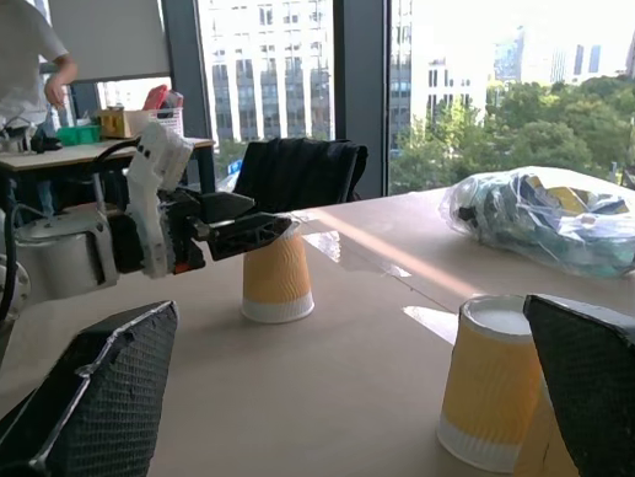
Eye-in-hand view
Please report the distance between the lens and the surface at column 469, row 448. [cm]
roughly 28.0 centimeters

Please report the distance between the lens and the surface at column 369, row 466. [cm]
roughly 28.0 centimeters

Please report the distance between the lens and the surface at column 424, row 300. [cm]
roughly 48.5 centimeters

Please report the distance between the lens and the surface at column 586, row 246. [cm]
roughly 51.8 centimeters

